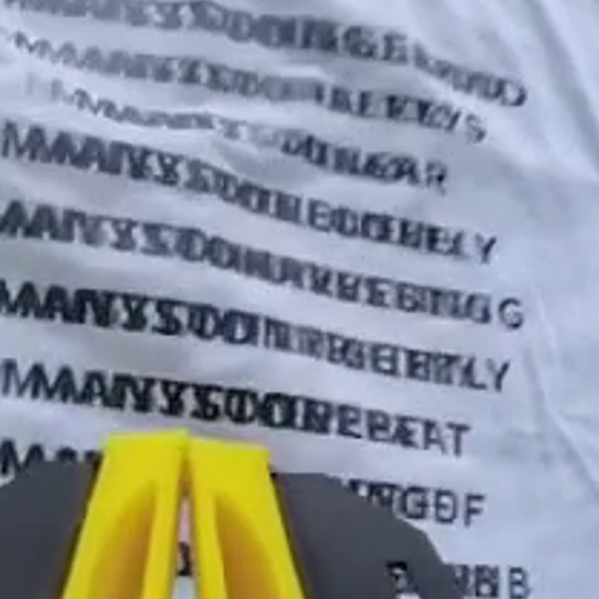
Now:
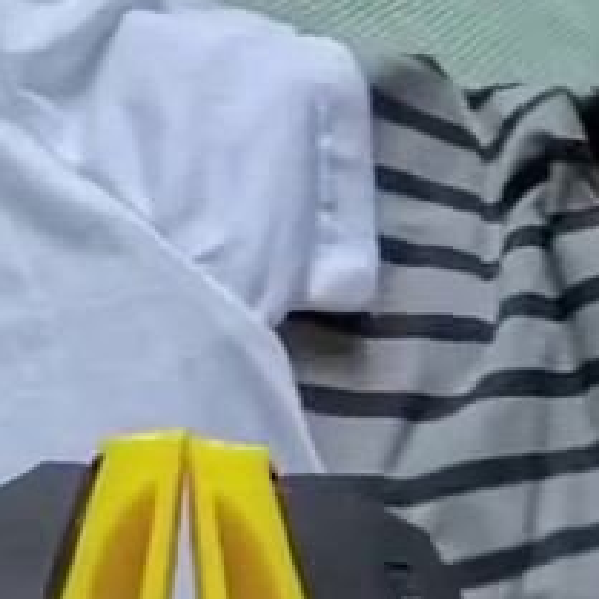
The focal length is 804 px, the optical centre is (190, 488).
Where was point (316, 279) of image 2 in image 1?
out of view
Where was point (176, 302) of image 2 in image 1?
out of view
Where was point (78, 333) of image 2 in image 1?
out of view
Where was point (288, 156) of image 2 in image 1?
out of view
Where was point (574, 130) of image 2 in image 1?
out of view
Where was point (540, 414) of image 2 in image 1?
out of view
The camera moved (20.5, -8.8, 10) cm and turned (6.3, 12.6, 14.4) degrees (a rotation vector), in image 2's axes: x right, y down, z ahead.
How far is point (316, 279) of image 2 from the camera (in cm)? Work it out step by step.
In image 1: out of view, so can't triangulate
Depth ≈ 31.4 cm
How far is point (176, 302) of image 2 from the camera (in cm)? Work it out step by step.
In image 1: out of view, so can't triangulate
Depth ≈ 29.8 cm
